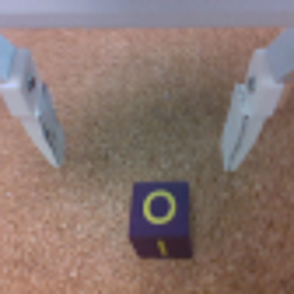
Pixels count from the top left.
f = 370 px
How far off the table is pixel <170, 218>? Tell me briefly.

Its height is 35 mm.

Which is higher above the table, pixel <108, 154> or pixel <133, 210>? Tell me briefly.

It's pixel <133, 210>.

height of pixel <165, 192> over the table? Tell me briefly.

Its height is 36 mm.

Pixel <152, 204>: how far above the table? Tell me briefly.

Its height is 35 mm.

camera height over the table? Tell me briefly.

It's 227 mm up.

